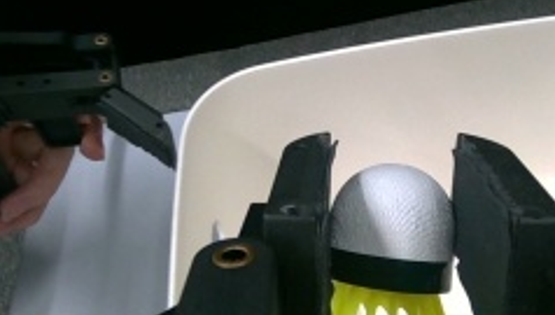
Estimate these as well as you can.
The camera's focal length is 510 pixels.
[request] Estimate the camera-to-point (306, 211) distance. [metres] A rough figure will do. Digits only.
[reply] 0.07
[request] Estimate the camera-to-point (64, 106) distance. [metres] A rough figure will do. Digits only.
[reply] 0.24
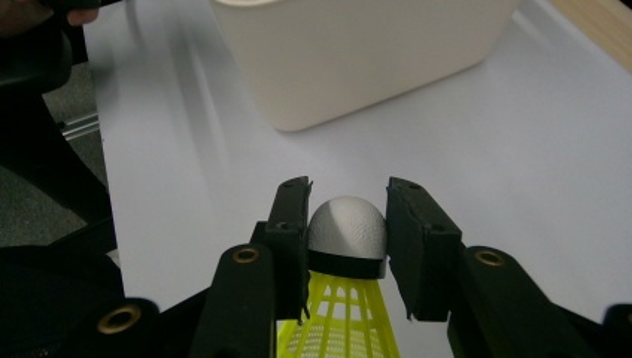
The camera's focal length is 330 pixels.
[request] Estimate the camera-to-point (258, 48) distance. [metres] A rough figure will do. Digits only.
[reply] 0.21
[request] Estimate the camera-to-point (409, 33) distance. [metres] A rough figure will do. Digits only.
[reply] 0.24
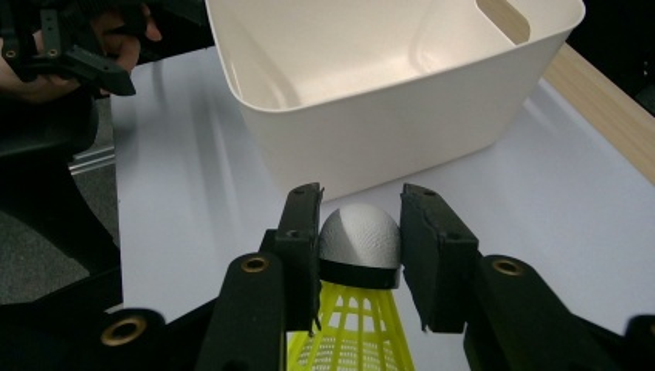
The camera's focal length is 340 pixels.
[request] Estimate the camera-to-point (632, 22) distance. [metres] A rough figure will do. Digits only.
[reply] 1.05
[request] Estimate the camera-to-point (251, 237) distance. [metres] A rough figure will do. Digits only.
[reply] 0.32
